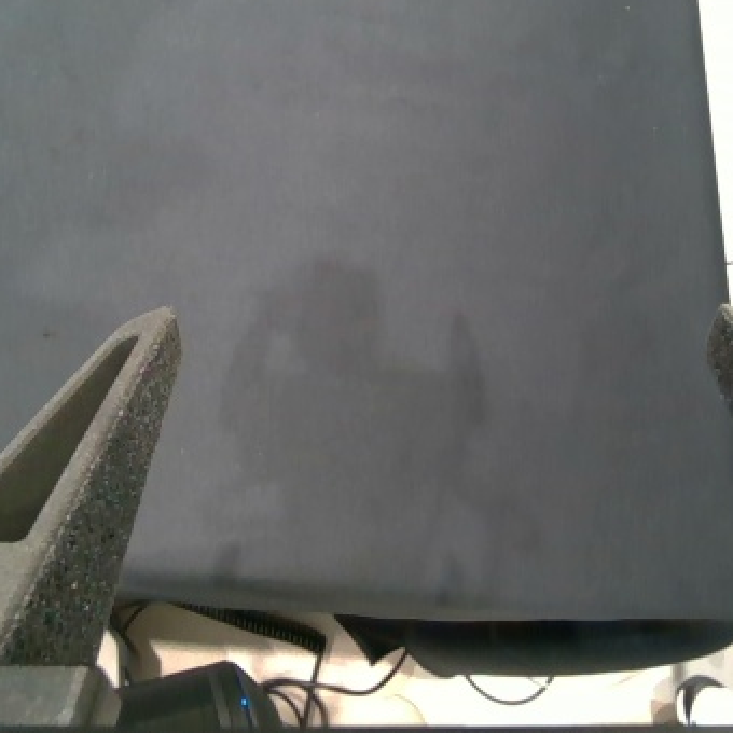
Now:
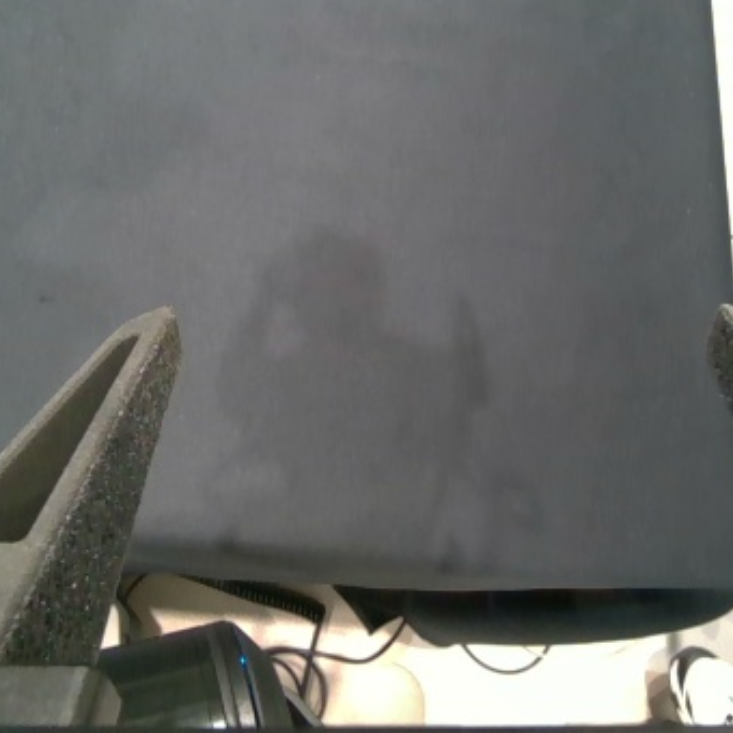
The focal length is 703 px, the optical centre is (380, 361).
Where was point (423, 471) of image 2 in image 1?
[424, 503]
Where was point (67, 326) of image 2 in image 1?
[70, 361]
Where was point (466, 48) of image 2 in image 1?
[463, 84]
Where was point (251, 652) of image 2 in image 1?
[252, 692]
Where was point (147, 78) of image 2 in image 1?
[150, 117]
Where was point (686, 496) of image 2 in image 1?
[688, 526]
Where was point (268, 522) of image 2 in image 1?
[269, 556]
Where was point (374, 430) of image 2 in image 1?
[374, 462]
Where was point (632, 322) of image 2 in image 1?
[630, 352]
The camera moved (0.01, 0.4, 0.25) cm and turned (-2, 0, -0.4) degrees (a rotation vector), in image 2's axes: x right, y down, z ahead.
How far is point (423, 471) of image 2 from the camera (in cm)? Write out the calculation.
Match in image 1: (424, 503)
Lens distortion: small
Without the rotation = (424, 503) rotated by (2, 0, 0.4) degrees = (423, 478)
Disparity in y = 478 - 471 = 7 px, too small to triangulate
Depth by eye ≈ 34.9 cm
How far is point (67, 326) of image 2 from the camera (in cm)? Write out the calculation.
Match in image 1: (70, 361)
Lens distortion: small
Without the rotation = (70, 361) rotated by (2, 0, 0.4) degrees = (70, 334)
Disparity in y = 334 - 326 = 8 px, too small to triangulate
Depth by eye ≈ 33.5 cm
